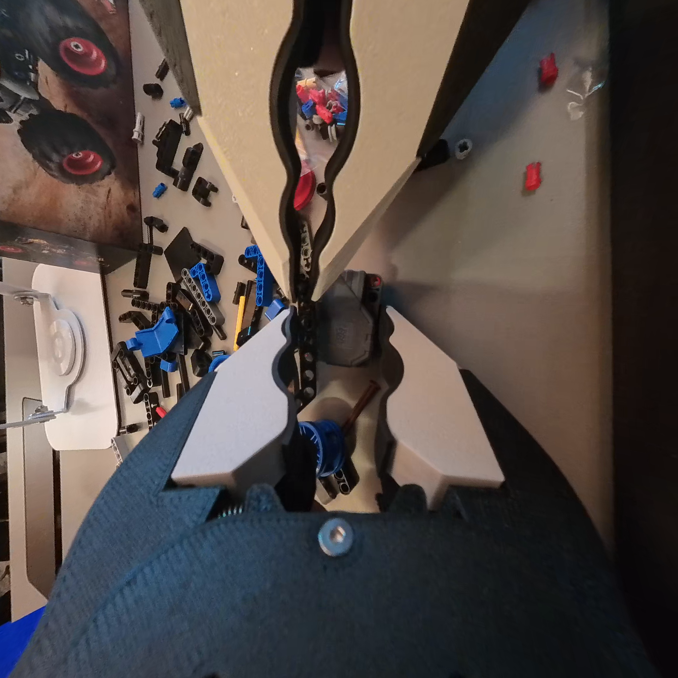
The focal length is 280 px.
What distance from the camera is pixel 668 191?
0.09m

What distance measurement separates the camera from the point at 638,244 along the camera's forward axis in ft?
0.32

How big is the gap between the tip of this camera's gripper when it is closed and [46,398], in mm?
413

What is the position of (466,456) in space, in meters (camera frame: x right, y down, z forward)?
(0.030, 0.027, 0.066)

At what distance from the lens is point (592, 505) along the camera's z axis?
0.378 feet

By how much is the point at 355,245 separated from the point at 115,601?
0.10 meters

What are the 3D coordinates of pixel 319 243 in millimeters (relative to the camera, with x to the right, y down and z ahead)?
(-7, -33, 99)

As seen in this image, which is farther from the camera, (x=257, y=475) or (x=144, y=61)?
(x=144, y=61)

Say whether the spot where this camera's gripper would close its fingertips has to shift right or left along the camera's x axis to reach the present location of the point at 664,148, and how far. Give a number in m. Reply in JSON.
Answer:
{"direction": "right", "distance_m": 0.106}

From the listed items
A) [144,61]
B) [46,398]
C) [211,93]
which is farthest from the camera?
[46,398]

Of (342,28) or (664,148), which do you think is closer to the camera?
(342,28)

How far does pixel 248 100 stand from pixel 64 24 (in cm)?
29.6

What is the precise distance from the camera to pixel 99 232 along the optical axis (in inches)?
8.94

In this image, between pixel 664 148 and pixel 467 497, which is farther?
pixel 664 148

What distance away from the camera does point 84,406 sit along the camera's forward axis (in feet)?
1.00

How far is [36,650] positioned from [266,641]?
0.111 ft

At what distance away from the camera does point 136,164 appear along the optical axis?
0.25 metres

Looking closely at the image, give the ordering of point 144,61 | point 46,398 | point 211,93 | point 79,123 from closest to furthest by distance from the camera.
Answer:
1. point 211,93
2. point 79,123
3. point 144,61
4. point 46,398

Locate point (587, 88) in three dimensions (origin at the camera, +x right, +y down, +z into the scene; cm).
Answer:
(10.0, -10.1, 11.4)

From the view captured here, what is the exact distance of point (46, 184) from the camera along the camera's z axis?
0.658 feet

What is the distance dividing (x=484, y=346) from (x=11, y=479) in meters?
0.65

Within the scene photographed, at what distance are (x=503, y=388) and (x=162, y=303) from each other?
0.25 metres

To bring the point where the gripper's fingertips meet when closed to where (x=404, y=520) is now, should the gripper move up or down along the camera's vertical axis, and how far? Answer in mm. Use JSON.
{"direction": "down", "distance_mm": 48}

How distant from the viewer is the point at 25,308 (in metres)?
0.38

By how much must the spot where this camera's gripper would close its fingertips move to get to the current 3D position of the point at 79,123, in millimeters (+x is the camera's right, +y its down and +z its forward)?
(-200, -150, 68)

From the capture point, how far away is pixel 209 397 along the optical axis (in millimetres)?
82

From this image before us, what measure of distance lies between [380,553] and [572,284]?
0.13 metres
